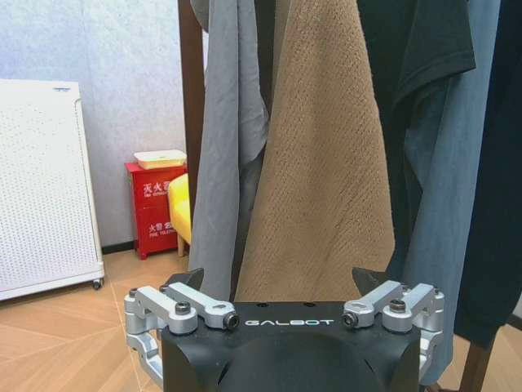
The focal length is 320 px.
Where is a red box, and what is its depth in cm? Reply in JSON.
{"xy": [155, 234], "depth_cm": 198.9}
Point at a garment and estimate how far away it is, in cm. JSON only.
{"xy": [318, 240], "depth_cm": 34.6}
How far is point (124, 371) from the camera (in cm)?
113.8
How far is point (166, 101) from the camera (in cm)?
203.3
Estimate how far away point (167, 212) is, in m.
1.974
